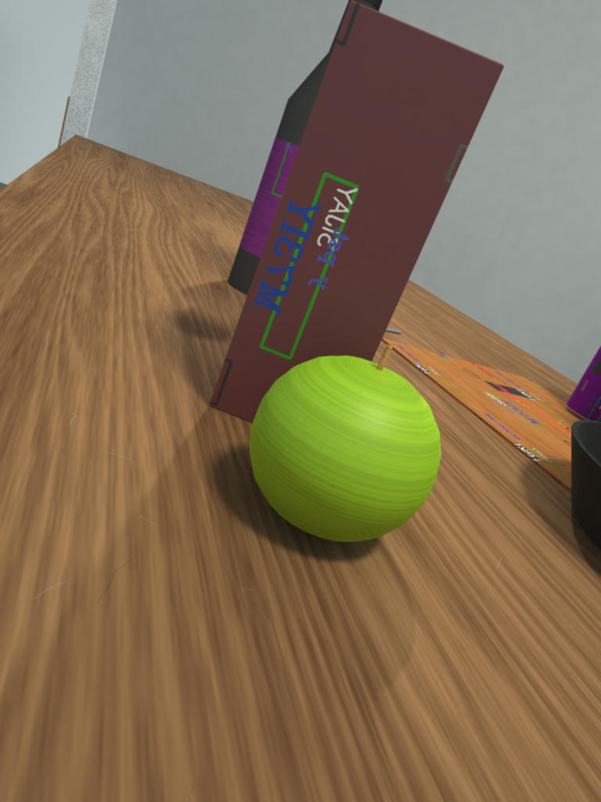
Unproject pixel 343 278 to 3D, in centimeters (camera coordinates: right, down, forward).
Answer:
(2.1, -6.0, 28.0)

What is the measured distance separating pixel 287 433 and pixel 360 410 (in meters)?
0.028

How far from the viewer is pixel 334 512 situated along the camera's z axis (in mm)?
204

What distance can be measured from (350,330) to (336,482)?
111mm

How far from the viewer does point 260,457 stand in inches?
8.48

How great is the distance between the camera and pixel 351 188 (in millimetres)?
266

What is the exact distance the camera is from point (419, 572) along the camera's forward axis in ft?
0.788

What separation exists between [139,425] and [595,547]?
0.875ft

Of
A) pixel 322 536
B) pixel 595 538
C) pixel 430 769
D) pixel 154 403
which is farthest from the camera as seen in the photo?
pixel 595 538

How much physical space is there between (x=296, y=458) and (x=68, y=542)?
0.079 m

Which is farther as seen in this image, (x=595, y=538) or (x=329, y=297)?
(x=595, y=538)

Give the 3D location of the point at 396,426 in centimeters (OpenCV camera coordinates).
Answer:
(3.4, 0.9, 20.3)

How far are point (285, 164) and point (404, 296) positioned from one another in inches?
21.99

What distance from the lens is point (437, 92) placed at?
250mm

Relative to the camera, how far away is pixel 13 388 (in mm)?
252

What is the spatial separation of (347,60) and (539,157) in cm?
295.4

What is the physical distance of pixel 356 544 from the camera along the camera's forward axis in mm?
241

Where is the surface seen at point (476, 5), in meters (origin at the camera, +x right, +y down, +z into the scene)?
(0.885, -1.993, 2.873)

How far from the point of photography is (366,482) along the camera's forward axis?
199 millimetres

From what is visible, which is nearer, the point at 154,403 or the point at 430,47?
the point at 430,47

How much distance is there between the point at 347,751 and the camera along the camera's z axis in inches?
5.90

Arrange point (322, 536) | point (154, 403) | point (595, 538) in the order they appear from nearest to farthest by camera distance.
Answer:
point (322, 536)
point (154, 403)
point (595, 538)

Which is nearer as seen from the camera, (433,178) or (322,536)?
(322,536)
